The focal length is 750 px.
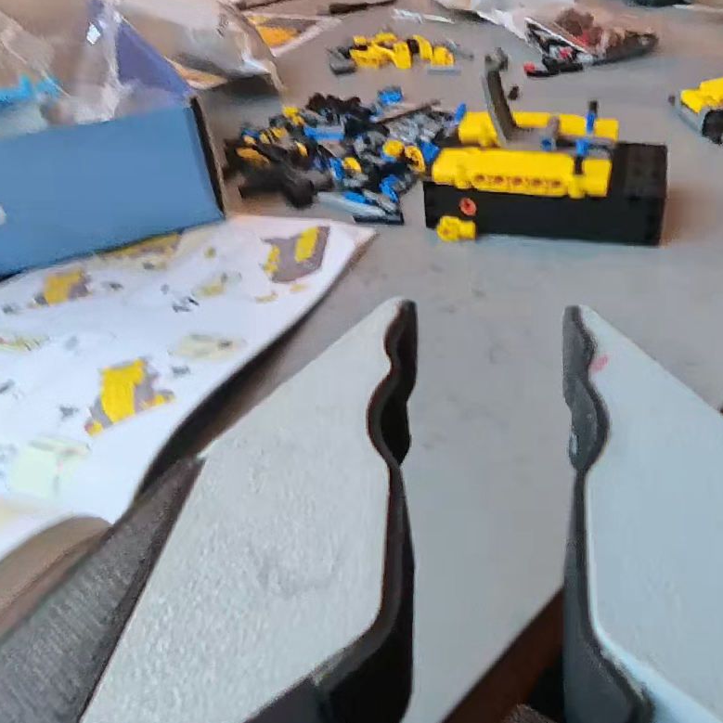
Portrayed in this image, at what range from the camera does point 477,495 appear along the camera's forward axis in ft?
0.691

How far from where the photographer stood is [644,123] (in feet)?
1.369

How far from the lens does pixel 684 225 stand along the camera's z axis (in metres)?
0.319

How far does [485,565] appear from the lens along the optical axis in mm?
191

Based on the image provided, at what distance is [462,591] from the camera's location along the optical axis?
186mm

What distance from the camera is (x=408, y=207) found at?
1.194ft
